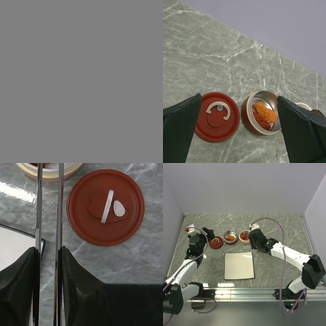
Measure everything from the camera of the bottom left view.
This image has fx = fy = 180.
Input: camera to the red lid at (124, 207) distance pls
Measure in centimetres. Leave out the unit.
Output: 26.6
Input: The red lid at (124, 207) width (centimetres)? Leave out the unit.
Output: 11.4
